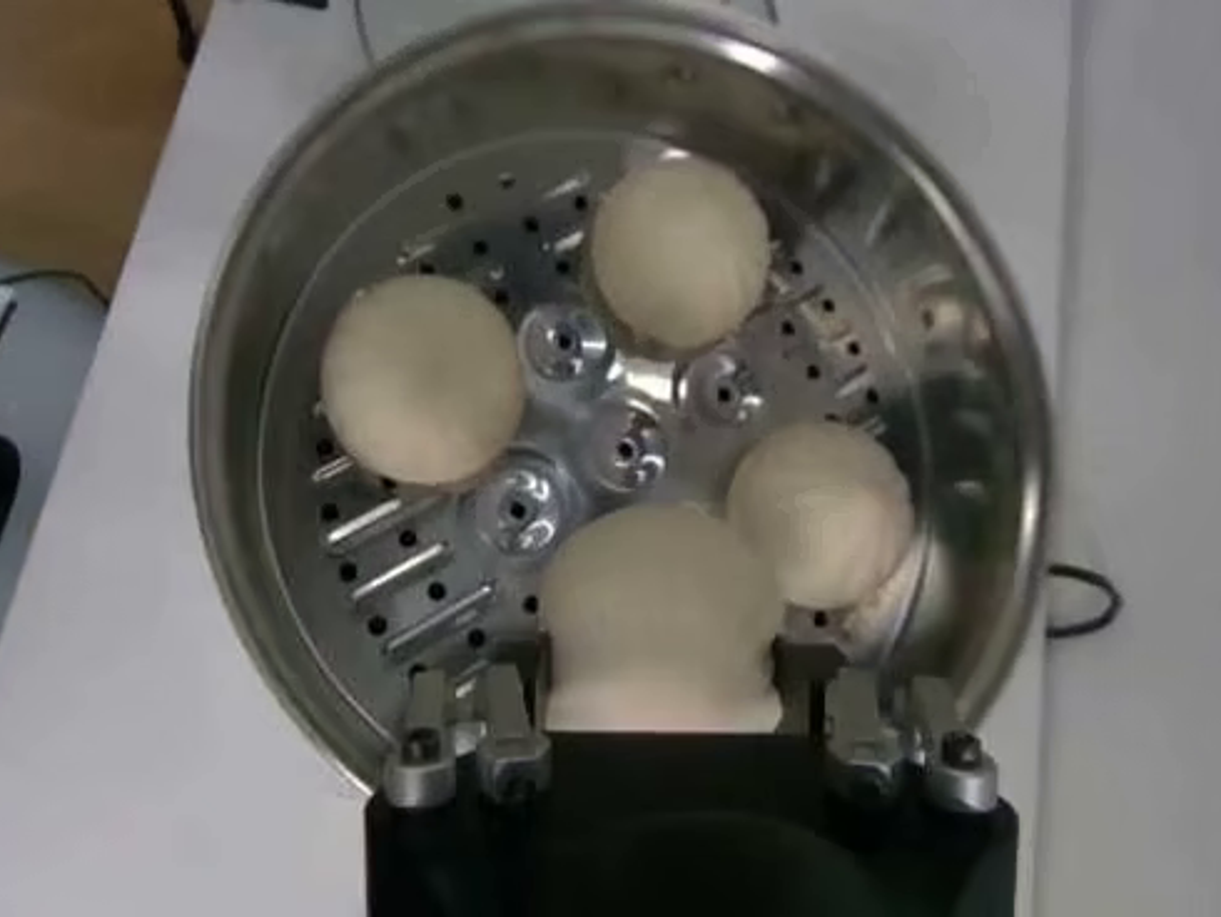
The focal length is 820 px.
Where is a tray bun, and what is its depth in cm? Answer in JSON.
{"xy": [821, 504], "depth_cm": 30.7}
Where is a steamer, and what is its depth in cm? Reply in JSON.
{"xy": [240, 375], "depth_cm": 25.8}
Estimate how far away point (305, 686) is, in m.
0.242
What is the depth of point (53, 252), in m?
1.104
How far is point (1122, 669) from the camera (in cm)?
51.9
